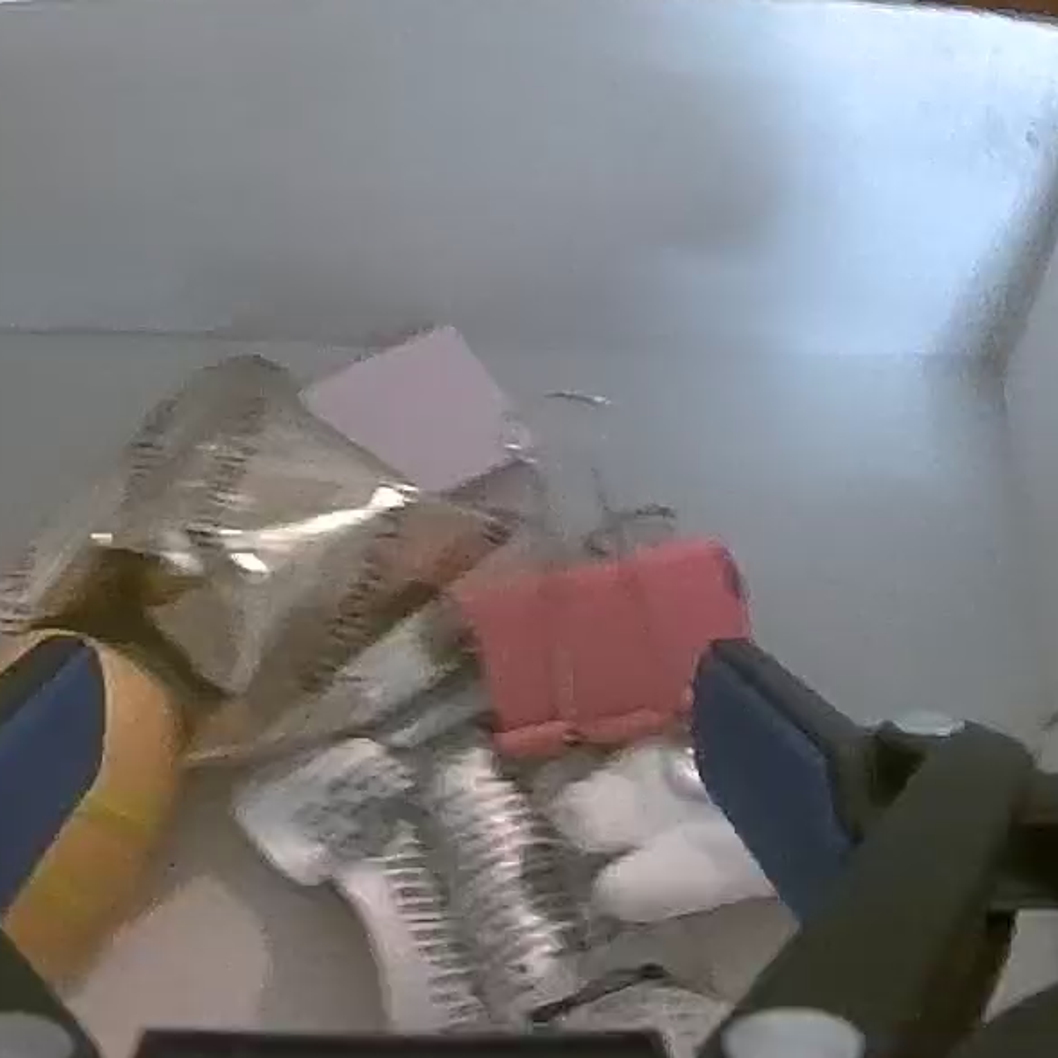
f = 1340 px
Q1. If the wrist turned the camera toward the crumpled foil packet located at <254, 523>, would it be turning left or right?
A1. Left

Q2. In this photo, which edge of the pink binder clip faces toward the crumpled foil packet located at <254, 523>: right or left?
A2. Left

